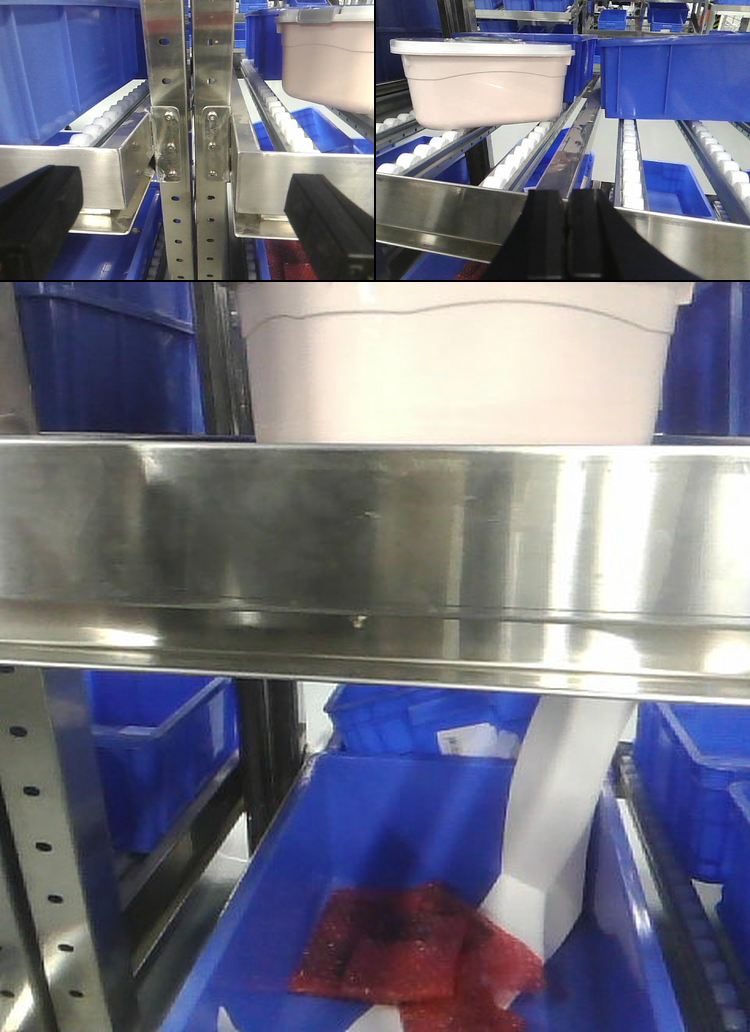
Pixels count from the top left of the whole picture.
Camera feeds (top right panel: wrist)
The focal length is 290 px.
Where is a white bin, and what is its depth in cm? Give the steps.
Location: (487, 81)
Opposite edges: (409, 85), (564, 81)
Apparent size = √((564 − 409)² + (85 − 81)²) = 155 px
True size ≈ 27.0 cm
Distance from the camera = focal length × true size / apparent size = 290 × 27.0 / 155 = 50.5 cm
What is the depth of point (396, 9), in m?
0.838
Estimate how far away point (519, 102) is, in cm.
53.2
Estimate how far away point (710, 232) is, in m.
0.264
